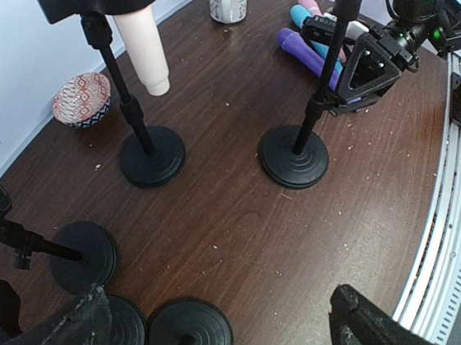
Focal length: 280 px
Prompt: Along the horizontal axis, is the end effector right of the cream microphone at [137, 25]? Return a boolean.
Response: true

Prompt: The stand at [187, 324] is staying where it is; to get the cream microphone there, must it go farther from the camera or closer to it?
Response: farther

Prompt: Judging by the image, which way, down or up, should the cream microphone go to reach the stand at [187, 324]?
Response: down

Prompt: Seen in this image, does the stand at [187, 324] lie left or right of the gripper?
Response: left

